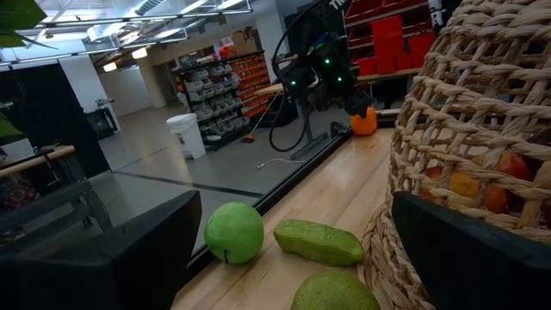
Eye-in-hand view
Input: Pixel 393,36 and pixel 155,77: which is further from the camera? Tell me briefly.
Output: Looking at pixel 393,36 and pixel 155,77, the one further back is pixel 155,77.
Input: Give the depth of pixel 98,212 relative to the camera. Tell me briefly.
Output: Relative to the camera, pixel 98,212 sits at a depth of 2.36 m.
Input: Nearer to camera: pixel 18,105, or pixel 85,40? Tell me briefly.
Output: Of the two, pixel 18,105 and pixel 85,40, the one nearest the camera is pixel 18,105.
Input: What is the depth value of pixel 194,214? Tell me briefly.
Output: Pixel 194,214 appears at a camera distance of 0.10 m.
